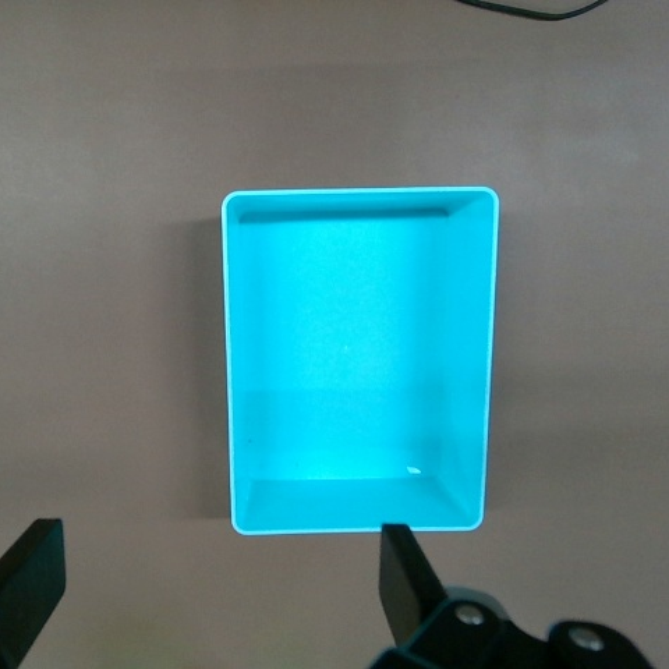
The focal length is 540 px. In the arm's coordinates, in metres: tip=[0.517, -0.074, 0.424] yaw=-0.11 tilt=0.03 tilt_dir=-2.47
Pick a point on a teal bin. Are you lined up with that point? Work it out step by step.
Teal bin: pixel (360, 289)
Where the gripper would land: (256, 340)
Gap right in the picture ≈ 0.110 m
Gap up in the picture ≈ 0.052 m
Picture right, in the arm's axes = (cos(yaw), sin(yaw)) = (cos(-0.11), sin(-0.11)) = (0.994, -0.110)
Picture up, in the arm's axes = (-sin(yaw), cos(yaw)) = (0.110, 0.994)
Move = gap right × picture right + gap up × picture up = 0.110 × (0.994, -0.110) + 0.052 × (0.110, 0.994) = (0.115, 0.040) m
Target = tip + move = (0.517, -0.074) + (0.115, 0.040) = (0.632, -0.034) m
Length of the move = √(0.115² + 0.040²) = 0.122 m
Lined up (within 0.02 m)? 0.122 ≥ 0.02, so no
